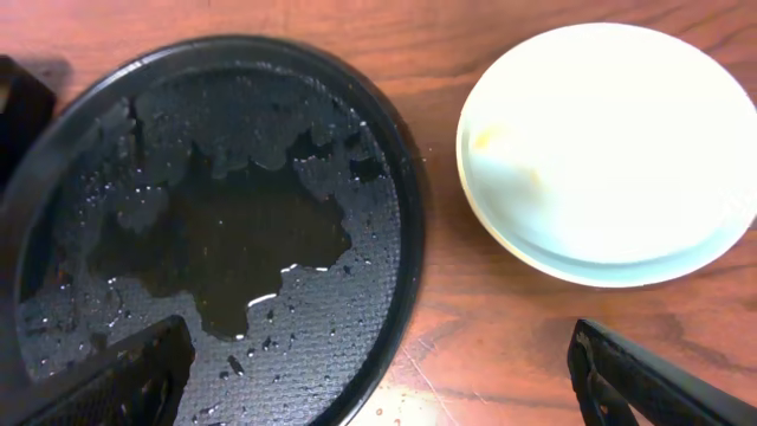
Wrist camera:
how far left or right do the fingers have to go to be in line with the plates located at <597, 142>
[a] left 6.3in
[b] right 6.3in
b

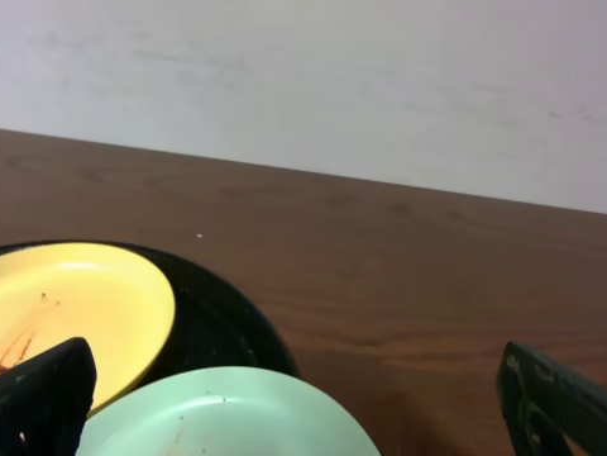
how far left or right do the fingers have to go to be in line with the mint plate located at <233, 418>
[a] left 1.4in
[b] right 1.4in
a

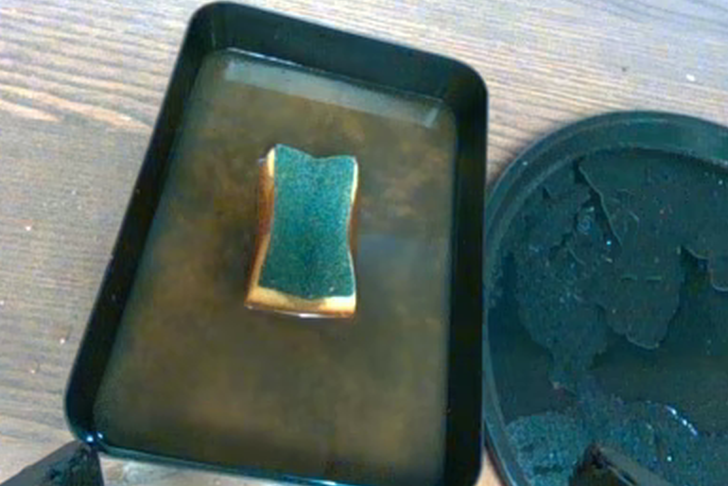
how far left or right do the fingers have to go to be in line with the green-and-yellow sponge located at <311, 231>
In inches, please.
left 0.6in

